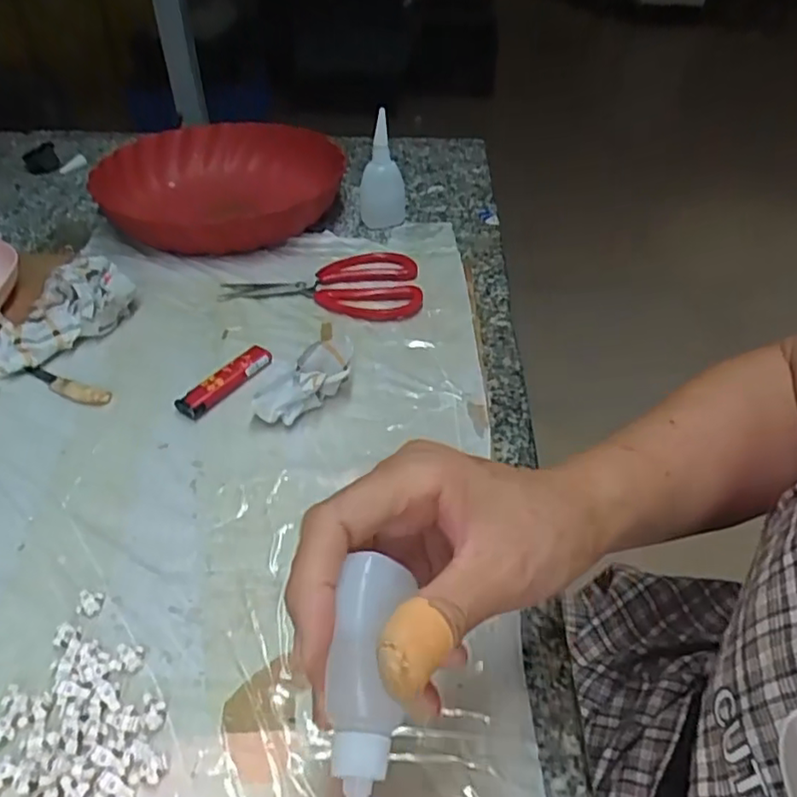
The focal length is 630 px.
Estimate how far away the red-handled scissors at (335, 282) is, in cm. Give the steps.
Opposite edges: (222, 286), (420, 287)
Physical size across the line of sight ≈ 16.9 cm
Size in the image = sqrt((420 - 222)^2 + (287 - 286)^2) = 198 px
Depth = focal length * physical size / size in the image = 630 * 16.9 / 198 = 53.8 cm
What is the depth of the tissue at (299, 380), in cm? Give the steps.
Opposite edges: (260, 420), (350, 340)
Physical size across the line of sight ≈ 7.9 cm
Size in the image = sqrt((350 - 260)^2 + (420 - 340)^2) = 120 px
Depth = focal length * physical size / size in the image = 630 * 7.9 / 120 = 41.5 cm
